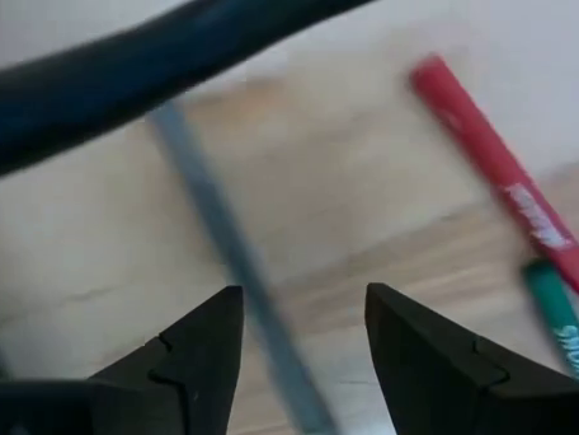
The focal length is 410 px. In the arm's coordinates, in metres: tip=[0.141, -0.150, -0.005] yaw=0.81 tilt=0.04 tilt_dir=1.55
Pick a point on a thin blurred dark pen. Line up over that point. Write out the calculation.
Thin blurred dark pen: at (240, 275)
Where the gripper would land: (303, 287)
Offset right in the picture ≈ -0.018 m
Offset up in the picture ≈ 0.003 m
Picture right, in the arm's axes = (cos(yaw), sin(yaw)) = (cos(0.81), sin(0.81)) = (0.689, 0.724)
Picture up, in the arm's axes = (-sin(yaw), cos(yaw)) = (-0.724, 0.689)
Move = offset right * picture right + offset up * picture up = -0.018 * (0.689, 0.724) + 0.003 * (-0.724, 0.689) = (-0.015, -0.011) m
Goal = tip + move = (0.141, -0.150) + (-0.015, -0.011) = (0.126, -0.161) m
Distance to move = sqrt((-0.015)^2 + (-0.011)^2) = 0.019 m
Lined up before moving (within 0.02 m)? 0.019 < 0.02, so yes
